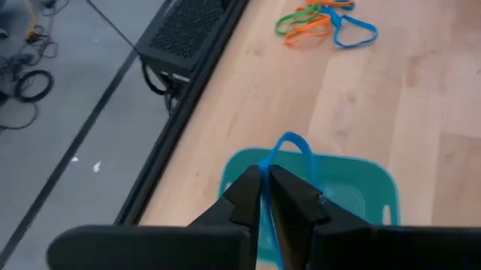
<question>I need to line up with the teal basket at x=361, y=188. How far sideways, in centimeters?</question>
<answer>right by 11.3</answer>
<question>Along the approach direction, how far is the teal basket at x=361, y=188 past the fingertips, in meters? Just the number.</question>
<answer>0.121</answer>
